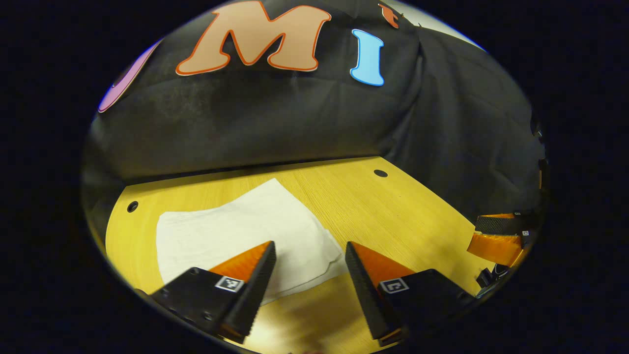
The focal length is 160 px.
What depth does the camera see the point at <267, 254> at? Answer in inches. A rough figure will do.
Around 5 inches.
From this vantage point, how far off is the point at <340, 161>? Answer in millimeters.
I'd say 510 millimeters.
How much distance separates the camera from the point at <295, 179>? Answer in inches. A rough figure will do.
It's roughly 16 inches from the lens.
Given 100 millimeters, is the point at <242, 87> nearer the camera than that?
Nope.
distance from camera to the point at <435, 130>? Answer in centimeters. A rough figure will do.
The camera is 46 centimeters from the point at <435, 130>.
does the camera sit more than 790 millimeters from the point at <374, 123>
Nope.
